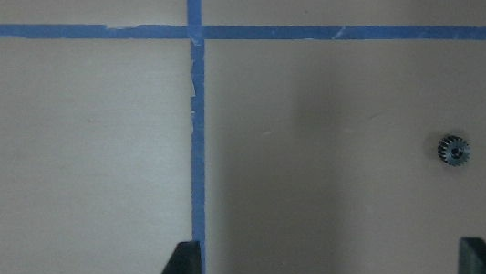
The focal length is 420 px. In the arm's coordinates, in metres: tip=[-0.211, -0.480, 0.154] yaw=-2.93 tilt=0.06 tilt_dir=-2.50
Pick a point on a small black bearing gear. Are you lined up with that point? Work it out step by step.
Small black bearing gear: pixel (452, 147)
Where the gripper would land: (301, 153)
Gap right in the image ~ 0.114 m
Gap up in the image ~ 0.002 m
Image right, in the arm's axes = (cos(yaw), sin(yaw)) = (cos(-2.93), sin(-2.93)) = (-0.978, -0.210)
Image up, in the arm's axes = (-sin(yaw), cos(yaw)) = (0.210, -0.978)
Move = gap right * image right + gap up * image up = 0.114 * (-0.978, -0.210) + 0.002 * (0.210, -0.978) = (-0.111, -0.026) m
Target = tip + move = (-0.211, -0.480) + (-0.111, -0.026) = (-0.322, -0.506) m
Length of the move = sqrt((-0.111)**2 + (-0.026)**2) = 0.114 m
Lined up (within 0.02 m)? 0.114 >= 0.02, so no
